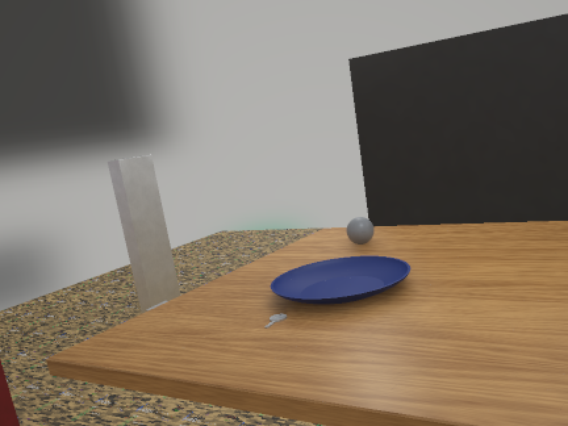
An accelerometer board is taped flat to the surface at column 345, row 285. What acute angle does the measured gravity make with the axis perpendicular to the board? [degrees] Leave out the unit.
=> 0
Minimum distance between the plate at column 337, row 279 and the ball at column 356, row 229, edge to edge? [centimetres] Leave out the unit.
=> 19.0
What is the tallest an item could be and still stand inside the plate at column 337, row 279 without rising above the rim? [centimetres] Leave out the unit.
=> 2.6
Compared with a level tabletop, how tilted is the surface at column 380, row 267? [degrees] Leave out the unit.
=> 27
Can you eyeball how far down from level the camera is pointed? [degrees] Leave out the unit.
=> 8
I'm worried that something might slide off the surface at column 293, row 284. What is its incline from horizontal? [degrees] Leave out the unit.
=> 25
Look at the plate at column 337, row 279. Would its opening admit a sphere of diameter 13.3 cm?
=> Yes.
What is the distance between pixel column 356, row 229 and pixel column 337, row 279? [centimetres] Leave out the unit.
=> 26.0
